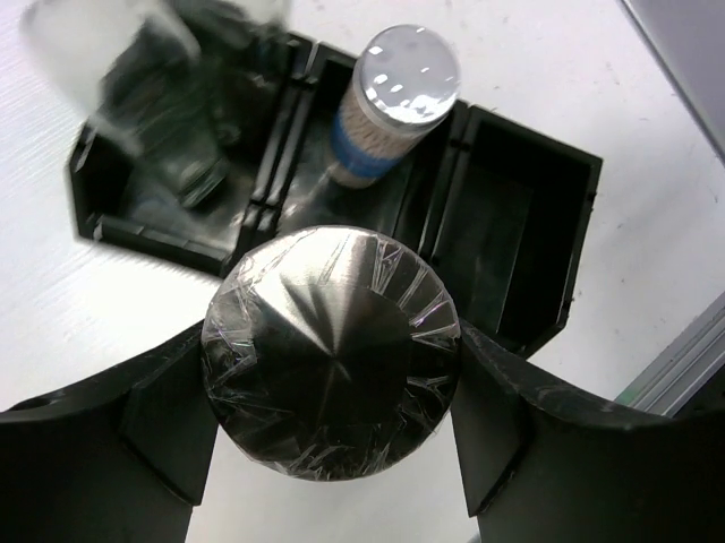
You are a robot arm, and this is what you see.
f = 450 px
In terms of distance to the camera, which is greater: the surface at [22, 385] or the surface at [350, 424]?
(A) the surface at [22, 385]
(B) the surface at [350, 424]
(A) the surface at [22, 385]
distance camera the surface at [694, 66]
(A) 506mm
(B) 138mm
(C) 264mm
(A) 506mm
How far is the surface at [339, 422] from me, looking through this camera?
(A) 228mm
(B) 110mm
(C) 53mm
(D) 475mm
(B) 110mm
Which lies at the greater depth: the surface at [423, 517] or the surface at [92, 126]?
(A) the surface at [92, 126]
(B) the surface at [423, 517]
(B) the surface at [423, 517]
